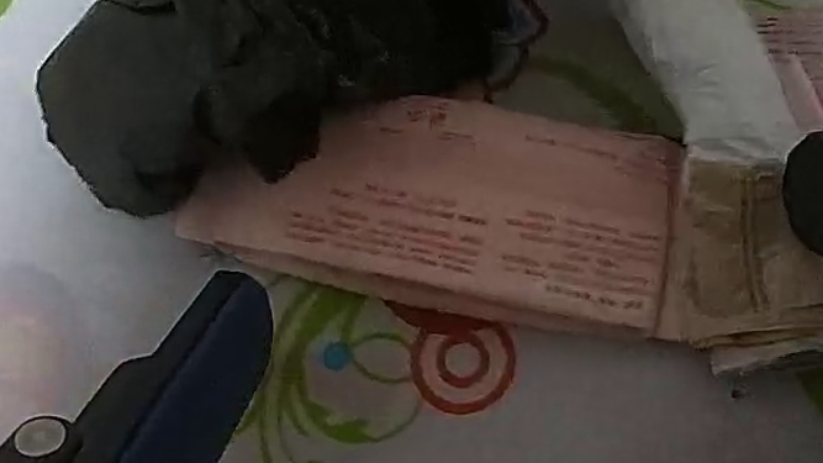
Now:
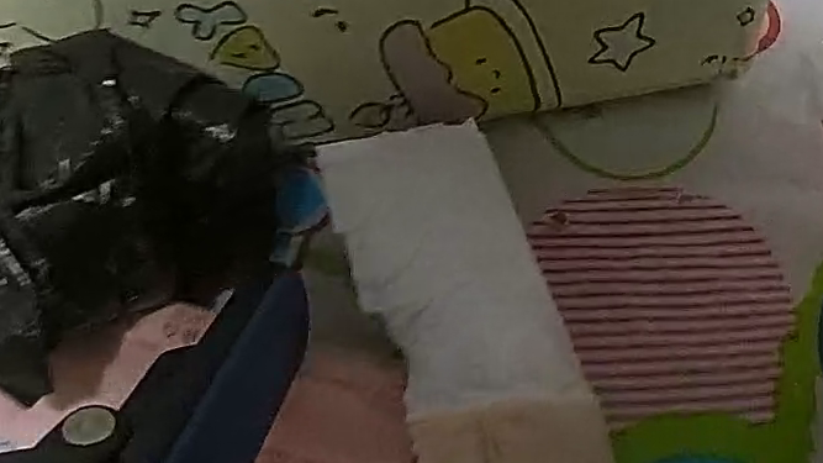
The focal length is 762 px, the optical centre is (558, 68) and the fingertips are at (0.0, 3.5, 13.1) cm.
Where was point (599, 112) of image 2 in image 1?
out of view
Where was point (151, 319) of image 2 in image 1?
[390, 107]
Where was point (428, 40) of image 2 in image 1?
out of view
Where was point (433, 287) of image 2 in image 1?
[714, 47]
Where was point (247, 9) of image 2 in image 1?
out of view
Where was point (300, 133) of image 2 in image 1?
out of view
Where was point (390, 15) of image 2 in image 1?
out of view
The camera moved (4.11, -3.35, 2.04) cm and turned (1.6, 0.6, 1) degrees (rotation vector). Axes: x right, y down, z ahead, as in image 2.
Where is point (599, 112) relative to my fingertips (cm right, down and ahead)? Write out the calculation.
Match in image 1: out of view, so can't triangulate
Estimated depth: about 17.1 cm
Right of the camera = (x - centre x) * depth / focal length = (599 - 558) * 17.1 / 762 = 0.9 cm
Down from the camera = (y - centre y) * depth / focal length = (112 - 68) * 17.1 / 762 = 1.0 cm
Offset = (right, down, depth) - fingertips = (0.9, 1.0, 17.1) - (0.0, 3.5, 13.1) = (0.9, -2.5, 4.0) cm
If I closed now, would that point be between the fingertips? no
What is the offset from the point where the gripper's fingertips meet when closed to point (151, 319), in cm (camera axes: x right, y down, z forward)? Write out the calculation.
Match in image 1: (390, 107)
Lens distortion: too large to triangulate
Estimated depth: about 11.7 cm
Right of the camera: about -7.3 cm
Down from the camera: about 4.5 cm
Offset = (right, down, depth) - fingertips = (-7.3, 4.5, 11.7) - (0.0, 3.5, 13.1) = (-7.3, 1.0, -1.4) cm
If I closed now, would that point be between the fingertips? no
